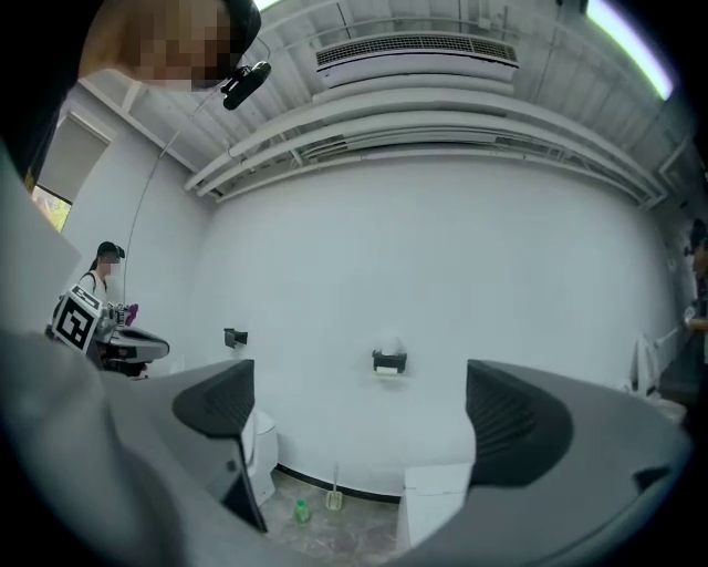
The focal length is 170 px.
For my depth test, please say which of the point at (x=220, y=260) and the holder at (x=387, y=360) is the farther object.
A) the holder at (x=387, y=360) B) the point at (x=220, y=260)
B
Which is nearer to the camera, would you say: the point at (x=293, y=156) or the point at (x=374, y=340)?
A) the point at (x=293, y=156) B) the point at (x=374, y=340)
B
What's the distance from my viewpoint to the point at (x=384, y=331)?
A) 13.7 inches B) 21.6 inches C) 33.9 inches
C
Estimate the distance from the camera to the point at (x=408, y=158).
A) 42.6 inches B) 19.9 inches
A
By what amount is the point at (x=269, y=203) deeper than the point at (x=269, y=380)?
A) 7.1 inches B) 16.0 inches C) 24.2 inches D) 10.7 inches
B
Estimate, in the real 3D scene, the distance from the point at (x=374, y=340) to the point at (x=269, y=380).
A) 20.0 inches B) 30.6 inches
B
